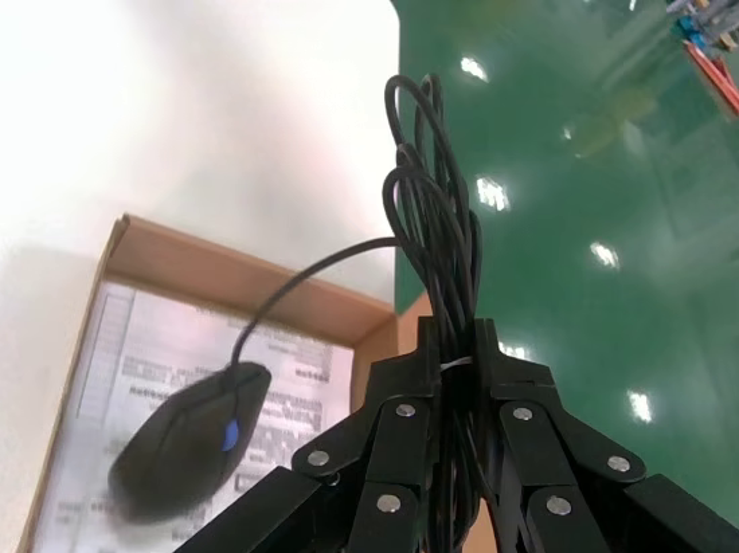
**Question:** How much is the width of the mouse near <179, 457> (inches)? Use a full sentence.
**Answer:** The width of the mouse near <179, 457> is 2.0 inches.

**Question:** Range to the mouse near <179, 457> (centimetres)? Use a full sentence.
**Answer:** The estimated depth of the mouse near <179, 457> from the camera is 28.8 centimetres.

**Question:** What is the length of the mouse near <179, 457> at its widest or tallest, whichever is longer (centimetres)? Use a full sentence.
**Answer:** The object referred to as the mouse near <179, 457> is roughly 10.2 centimetres long.

